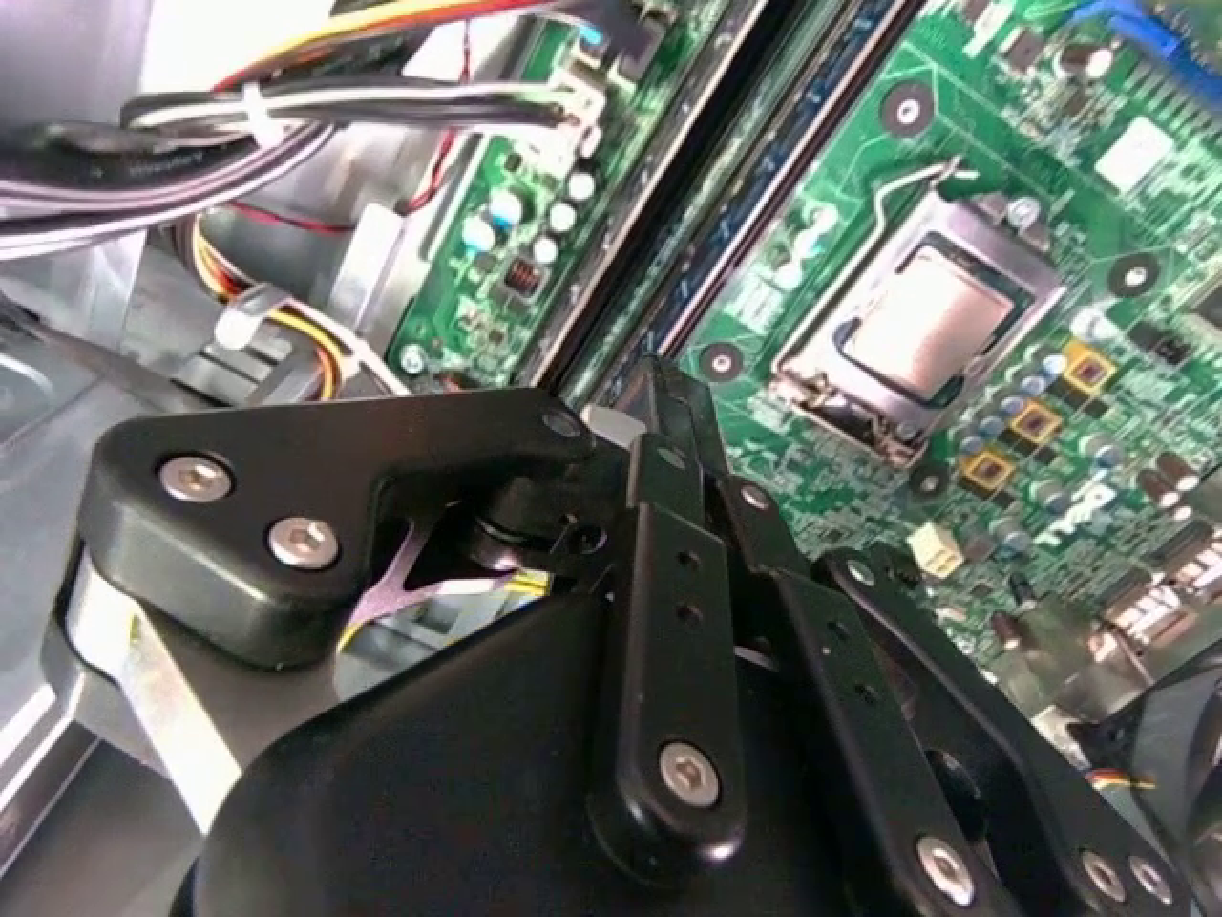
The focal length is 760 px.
I'm curious how wide the processor socket at (905,335) is. Use inches. Just the number.
Answer:
2.6
How far from the camera would you say the processor socket at (905,335) is? Use inches. Just the number.
Answer:
7.7
How far are the motherboard at (944,300) and the processor socket at (905,335) from each other? Use inches. Just the number.
Answer:
0.5
